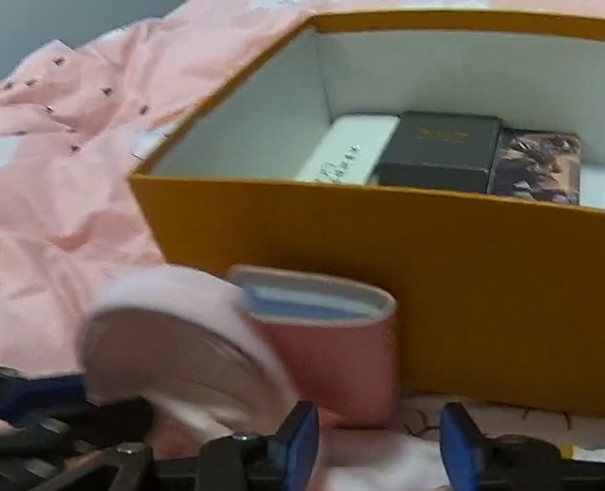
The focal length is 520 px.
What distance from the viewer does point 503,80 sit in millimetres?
332

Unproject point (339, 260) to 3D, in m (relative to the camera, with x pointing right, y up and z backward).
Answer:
(0.014, -0.006, -0.204)

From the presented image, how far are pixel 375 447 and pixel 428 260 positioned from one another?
0.325 ft

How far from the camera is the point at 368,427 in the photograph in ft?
0.760

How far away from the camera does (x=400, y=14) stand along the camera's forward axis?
332 millimetres

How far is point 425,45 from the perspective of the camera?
340 mm

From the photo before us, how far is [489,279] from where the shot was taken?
0.179 meters

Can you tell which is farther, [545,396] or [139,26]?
[139,26]

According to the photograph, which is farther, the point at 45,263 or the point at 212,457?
the point at 45,263

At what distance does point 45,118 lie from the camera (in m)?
0.508

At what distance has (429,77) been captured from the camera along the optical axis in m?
0.355

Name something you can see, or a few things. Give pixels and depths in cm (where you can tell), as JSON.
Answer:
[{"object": "black box", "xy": [439, 151], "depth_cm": 33.2}, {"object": "card wallet", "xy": [327, 337]}, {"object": "picture card pack", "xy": [540, 165], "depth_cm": 31.5}, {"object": "pouch", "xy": [193, 358]}, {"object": "orange box", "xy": [530, 323], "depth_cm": 18.5}, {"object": "white box", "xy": [348, 155], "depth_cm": 35.9}]

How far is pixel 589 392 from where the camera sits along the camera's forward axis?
19.8cm

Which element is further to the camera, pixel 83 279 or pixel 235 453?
pixel 83 279

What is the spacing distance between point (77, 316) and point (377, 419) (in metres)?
0.192

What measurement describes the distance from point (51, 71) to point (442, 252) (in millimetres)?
537

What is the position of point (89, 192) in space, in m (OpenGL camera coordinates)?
(-0.165, 0.043, -0.385)

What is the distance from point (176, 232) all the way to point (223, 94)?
0.093 meters
